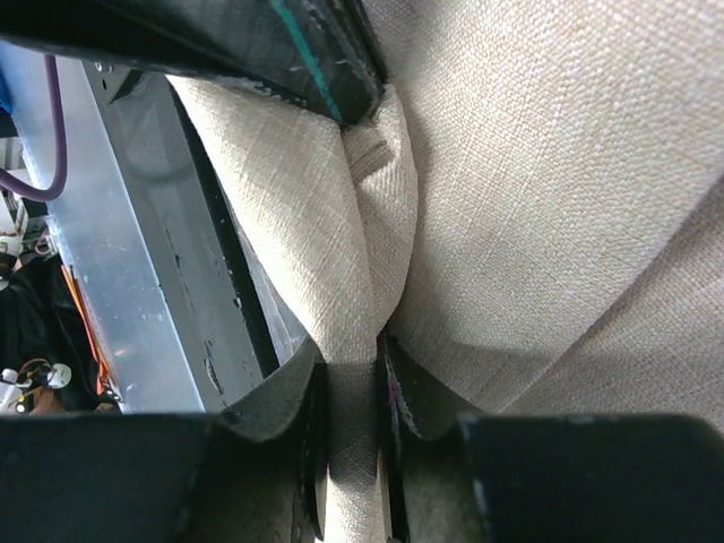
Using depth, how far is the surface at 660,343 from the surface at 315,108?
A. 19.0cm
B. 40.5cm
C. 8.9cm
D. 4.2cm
C
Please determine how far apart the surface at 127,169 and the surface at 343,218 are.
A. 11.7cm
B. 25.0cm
B
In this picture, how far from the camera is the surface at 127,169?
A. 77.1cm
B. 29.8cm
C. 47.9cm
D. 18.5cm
B
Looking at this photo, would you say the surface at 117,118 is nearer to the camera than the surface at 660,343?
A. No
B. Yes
A
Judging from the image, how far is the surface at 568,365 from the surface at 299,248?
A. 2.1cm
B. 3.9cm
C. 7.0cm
C
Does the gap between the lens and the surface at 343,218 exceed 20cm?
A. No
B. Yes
A
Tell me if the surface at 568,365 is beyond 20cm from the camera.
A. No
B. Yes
A
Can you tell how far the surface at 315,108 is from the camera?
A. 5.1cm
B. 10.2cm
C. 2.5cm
B
